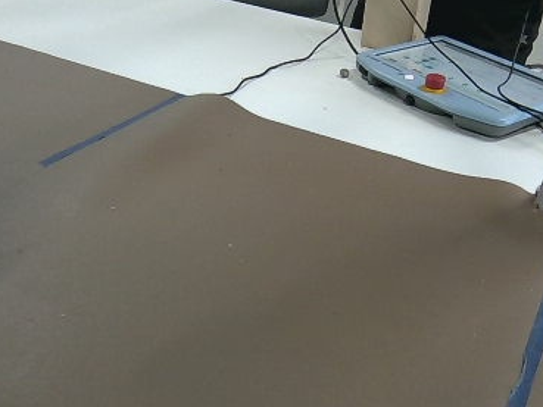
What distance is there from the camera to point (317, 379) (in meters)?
0.37

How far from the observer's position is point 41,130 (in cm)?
61.8

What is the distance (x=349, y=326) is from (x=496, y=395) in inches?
3.67

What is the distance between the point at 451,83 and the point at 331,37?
32.3 cm

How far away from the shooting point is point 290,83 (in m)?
1.04

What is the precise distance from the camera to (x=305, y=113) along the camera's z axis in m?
0.94

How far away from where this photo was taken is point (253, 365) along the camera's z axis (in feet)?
1.24

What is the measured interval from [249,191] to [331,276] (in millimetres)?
122

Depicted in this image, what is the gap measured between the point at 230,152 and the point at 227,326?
23.1cm

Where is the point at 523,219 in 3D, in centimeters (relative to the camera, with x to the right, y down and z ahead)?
(19.9, 1.3, 53.0)

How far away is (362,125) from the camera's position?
92.1 centimetres

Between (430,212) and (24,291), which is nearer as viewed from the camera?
(24,291)

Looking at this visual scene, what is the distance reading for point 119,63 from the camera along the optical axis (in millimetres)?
1062

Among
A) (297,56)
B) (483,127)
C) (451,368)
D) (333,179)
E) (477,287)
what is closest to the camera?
(451,368)

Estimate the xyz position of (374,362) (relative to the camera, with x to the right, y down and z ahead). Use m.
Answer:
(0.059, 0.091, 0.386)

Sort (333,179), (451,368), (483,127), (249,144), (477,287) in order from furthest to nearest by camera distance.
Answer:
(483,127)
(249,144)
(333,179)
(477,287)
(451,368)

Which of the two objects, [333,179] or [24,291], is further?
[333,179]

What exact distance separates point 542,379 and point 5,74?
0.60 meters

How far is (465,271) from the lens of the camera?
1.539 ft

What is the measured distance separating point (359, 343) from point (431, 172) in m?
0.23

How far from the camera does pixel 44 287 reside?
429 millimetres

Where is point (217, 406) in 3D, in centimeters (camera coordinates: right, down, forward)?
(-2.8, 10.5, 35.2)

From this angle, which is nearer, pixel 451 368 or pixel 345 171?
pixel 451 368
